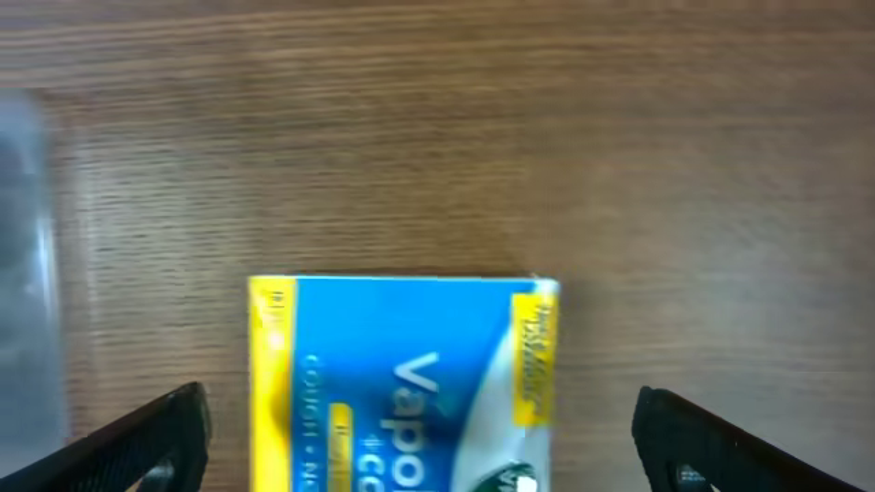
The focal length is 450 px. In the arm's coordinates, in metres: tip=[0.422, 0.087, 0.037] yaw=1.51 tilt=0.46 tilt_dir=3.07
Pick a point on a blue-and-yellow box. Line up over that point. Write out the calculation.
Blue-and-yellow box: pixel (404, 362)
Spot straight below the gripper: (432, 383)
Gap right in the image: about -0.007 m
Gap up in the image: about 0.006 m
Image right, in the arm's axes = (cos(yaw), sin(yaw)) = (cos(1.51), sin(1.51)) = (0.061, 0.998)
Image up, in the arm's axes = (-sin(yaw), cos(yaw)) = (-0.998, 0.061)
Move = gap right * image right + gap up * image up = -0.007 * (0.061, 0.998) + 0.006 * (-0.998, 0.061) = (-0.006, -0.007) m
New position = tip + move = (0.422, 0.087) + (-0.006, -0.007) = (0.416, 0.080) m
Length of the move = sqrt((-0.006)^2 + (-0.007)^2) = 0.009 m
Lined up before the move (within 0.02 m)? 0.009 < 0.02, so yes
